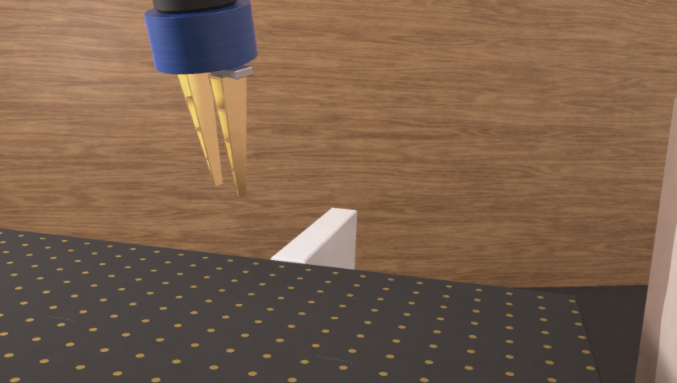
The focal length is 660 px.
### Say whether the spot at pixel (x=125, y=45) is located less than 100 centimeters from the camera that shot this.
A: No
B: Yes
A

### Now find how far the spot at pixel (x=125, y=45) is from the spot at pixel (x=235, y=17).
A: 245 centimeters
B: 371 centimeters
A

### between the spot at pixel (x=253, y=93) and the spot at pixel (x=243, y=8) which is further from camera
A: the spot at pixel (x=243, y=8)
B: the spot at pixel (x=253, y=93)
B

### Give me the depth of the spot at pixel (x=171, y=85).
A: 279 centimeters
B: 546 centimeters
A

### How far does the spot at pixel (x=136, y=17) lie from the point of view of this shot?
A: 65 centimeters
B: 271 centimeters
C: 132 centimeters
B

